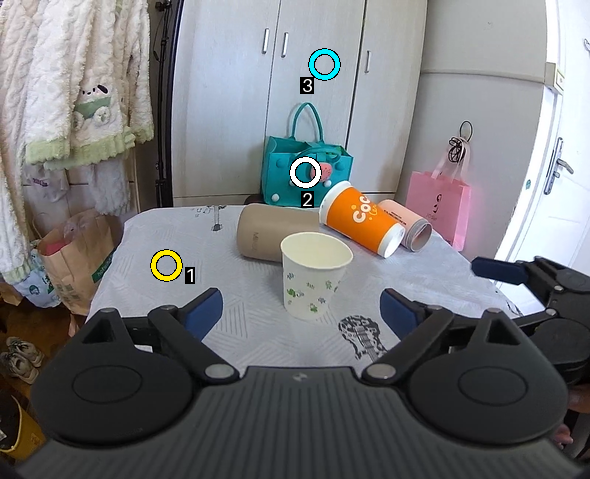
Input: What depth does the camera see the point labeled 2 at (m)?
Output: approximately 0.874 m
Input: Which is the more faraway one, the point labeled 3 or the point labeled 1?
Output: the point labeled 3
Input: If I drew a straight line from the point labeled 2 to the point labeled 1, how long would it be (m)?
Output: approximately 0.621 m
